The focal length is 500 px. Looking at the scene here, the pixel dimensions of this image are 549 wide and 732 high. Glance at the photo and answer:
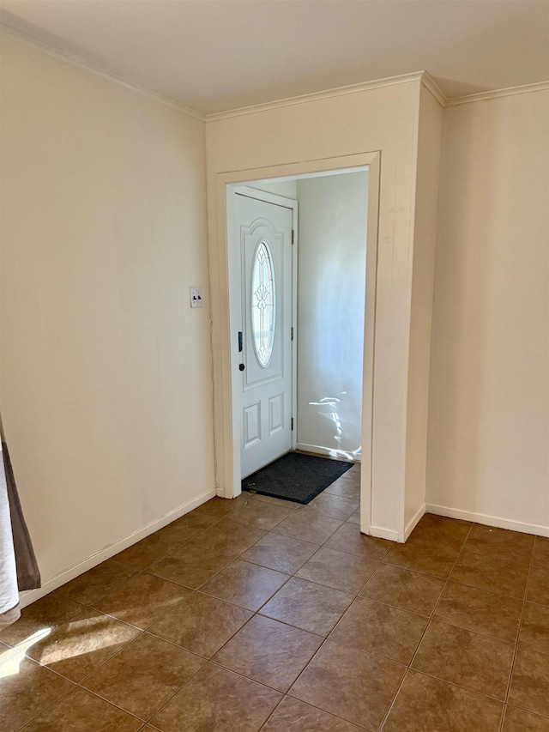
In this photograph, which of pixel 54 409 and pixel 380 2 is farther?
pixel 54 409

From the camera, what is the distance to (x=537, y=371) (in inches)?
111

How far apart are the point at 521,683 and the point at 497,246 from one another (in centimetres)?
212

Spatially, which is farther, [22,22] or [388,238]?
[388,238]

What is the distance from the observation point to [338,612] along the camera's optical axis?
2.26m

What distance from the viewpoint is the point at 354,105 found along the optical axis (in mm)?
2643

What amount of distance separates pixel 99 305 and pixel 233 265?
1004mm

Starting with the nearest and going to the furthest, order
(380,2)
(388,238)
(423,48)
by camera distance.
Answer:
1. (380,2)
2. (423,48)
3. (388,238)

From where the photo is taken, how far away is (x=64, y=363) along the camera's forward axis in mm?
2365

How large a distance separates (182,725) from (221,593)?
0.73m

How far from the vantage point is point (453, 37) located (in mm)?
2107

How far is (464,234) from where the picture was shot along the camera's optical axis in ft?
9.54

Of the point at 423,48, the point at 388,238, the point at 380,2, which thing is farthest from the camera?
the point at 388,238

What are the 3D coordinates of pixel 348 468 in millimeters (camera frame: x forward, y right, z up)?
(3979, 588, -815)

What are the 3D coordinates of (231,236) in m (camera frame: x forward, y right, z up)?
(3.19, -0.27, 0.82)

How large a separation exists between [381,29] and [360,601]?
2478 mm

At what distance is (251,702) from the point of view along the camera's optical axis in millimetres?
1774

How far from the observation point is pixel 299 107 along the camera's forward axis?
9.15ft

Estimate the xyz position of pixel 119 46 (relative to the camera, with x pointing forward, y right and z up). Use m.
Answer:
(2.20, -0.68, 1.39)

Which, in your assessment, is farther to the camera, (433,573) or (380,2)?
(433,573)

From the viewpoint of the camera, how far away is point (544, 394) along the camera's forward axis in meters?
2.82

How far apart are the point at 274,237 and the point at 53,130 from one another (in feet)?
6.27

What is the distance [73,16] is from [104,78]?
1.65 feet
